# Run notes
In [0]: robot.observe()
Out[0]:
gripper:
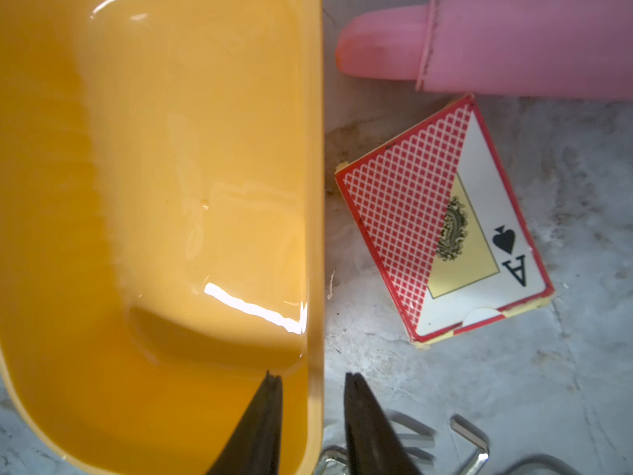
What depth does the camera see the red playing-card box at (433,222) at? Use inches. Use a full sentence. Looking through the camera, the red playing-card box at (433,222) is about 4.8 inches away.
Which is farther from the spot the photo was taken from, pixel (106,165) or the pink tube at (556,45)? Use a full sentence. Of the two, pixel (106,165) and the pink tube at (556,45), the farther is pixel (106,165).
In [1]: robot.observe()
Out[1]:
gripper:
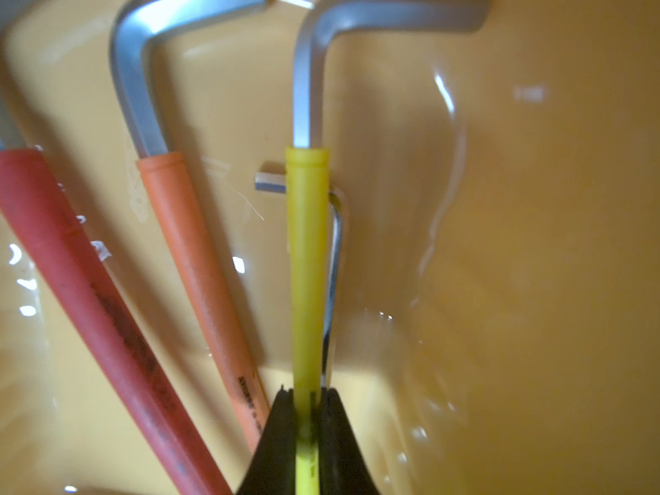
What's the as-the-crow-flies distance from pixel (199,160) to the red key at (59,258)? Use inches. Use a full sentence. As the crow flies, pixel (199,160) to the red key at (59,258) is 1.8 inches.
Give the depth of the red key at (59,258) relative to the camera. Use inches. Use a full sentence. From the lens, the red key at (59,258) is about 2.8 inches away.
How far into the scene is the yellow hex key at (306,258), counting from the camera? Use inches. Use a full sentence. The yellow hex key at (306,258) has a depth from the camera of 2.7 inches.
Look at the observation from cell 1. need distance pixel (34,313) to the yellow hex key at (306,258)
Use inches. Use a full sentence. In the real scene, pixel (34,313) and the yellow hex key at (306,258) are separated by 4.2 inches, point to point.
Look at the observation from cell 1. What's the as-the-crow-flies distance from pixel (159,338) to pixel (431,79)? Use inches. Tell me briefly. The straight-line distance between pixel (159,338) and pixel (431,79) is 4.7 inches.
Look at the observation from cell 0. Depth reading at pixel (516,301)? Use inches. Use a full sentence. The estimated depth of pixel (516,301) from the camera is 4.8 inches.
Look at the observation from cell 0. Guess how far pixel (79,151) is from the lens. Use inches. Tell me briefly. The distance between the lens and pixel (79,151) is 6.0 inches.
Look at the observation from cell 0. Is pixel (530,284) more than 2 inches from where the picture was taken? yes
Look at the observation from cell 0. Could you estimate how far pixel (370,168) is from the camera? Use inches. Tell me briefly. Looking through the camera, pixel (370,168) is about 4.8 inches away.
